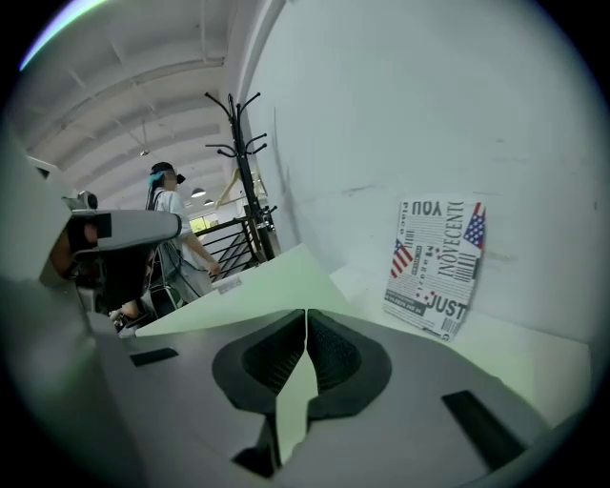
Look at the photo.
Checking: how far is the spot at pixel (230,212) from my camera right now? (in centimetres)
451.5 centimetres
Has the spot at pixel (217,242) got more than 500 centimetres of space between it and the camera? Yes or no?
No
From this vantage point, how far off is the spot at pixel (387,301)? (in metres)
0.299 metres
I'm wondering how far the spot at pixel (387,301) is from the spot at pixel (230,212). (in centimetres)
513.1 centimetres
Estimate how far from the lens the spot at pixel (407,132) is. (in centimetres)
23.2 centimetres
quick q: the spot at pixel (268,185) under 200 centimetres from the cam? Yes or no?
Yes
